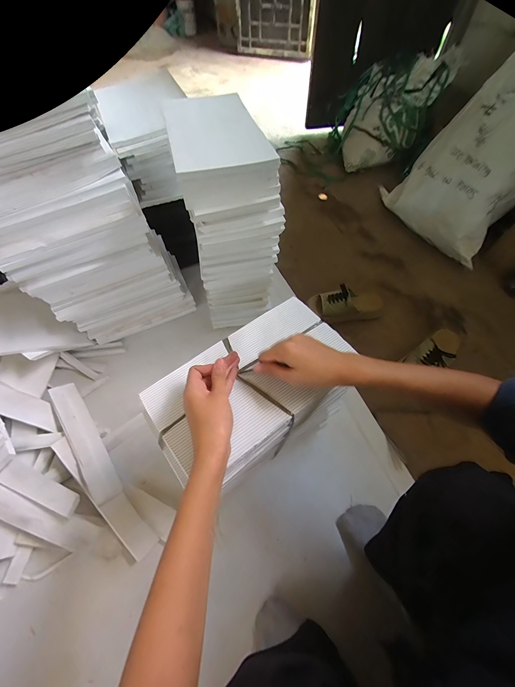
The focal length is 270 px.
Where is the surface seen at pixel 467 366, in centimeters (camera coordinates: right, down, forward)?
(66.7, 7.4, 85.0)

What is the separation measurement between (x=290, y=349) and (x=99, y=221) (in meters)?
0.463

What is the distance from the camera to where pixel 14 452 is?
531 millimetres

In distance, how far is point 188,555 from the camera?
0.228 metres

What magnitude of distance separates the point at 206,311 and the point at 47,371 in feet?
1.375

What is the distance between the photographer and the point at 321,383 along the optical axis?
1.047 feet

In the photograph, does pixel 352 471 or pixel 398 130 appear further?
pixel 398 130

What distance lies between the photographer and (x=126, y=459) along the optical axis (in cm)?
56.5

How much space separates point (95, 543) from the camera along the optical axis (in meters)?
0.487

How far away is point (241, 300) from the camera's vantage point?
680 millimetres

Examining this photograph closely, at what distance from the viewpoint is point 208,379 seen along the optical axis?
33.5 cm

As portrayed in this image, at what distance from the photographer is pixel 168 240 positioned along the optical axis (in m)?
0.787

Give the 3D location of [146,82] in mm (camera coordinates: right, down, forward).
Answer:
(-292, -688, 707)

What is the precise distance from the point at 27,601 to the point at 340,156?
1843 mm

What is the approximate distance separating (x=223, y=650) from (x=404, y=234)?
1.229 m

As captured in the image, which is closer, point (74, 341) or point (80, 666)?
point (80, 666)

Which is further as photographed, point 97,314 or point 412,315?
point 412,315

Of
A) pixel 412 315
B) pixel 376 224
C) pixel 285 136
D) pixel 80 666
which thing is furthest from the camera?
pixel 285 136

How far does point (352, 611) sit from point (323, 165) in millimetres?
1628

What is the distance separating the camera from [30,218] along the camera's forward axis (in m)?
0.476

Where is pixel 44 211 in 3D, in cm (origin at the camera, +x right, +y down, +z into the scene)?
(-38.2, -23.7, 48.1)

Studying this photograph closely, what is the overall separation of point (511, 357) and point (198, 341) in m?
0.941

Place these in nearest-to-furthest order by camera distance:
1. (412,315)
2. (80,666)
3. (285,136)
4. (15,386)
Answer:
(80,666) < (15,386) < (412,315) < (285,136)
